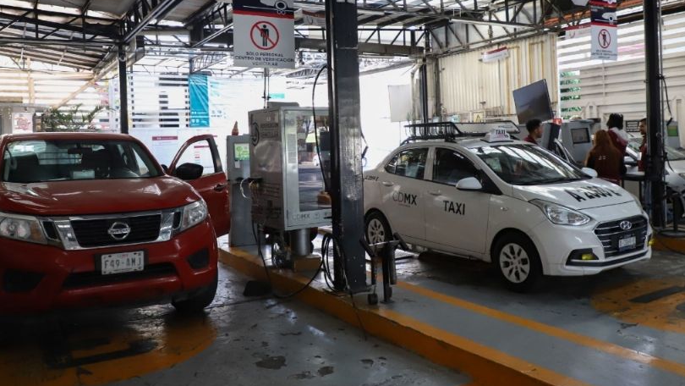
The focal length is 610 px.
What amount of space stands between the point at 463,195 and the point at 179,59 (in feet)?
62.3

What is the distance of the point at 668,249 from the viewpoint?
805 centimetres

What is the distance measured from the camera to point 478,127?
44.7ft

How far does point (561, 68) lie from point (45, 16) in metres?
14.0

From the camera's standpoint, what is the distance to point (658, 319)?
5138mm

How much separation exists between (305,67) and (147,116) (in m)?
6.29

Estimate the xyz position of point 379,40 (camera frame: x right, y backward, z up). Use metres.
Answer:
(1.19, -19.71, 4.93)

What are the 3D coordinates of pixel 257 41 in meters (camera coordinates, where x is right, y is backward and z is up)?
(-1.08, -7.77, 1.93)

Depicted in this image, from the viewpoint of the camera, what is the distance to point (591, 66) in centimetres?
1623

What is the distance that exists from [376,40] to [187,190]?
1613 centimetres

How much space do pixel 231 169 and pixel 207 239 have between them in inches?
133

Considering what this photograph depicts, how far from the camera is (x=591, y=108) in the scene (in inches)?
642

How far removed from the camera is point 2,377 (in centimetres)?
444

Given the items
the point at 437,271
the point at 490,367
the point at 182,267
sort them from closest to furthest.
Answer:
1. the point at 490,367
2. the point at 182,267
3. the point at 437,271

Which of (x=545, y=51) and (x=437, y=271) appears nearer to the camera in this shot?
(x=437, y=271)

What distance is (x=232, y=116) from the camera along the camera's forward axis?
24455mm

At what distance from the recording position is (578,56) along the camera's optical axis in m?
16.5

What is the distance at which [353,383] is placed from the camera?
417 cm

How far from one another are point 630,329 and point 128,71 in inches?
811

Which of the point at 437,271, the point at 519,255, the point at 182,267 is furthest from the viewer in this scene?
the point at 437,271

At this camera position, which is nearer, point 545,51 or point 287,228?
point 287,228

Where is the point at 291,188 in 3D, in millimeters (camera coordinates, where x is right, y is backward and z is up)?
(-558, -6701, 51)
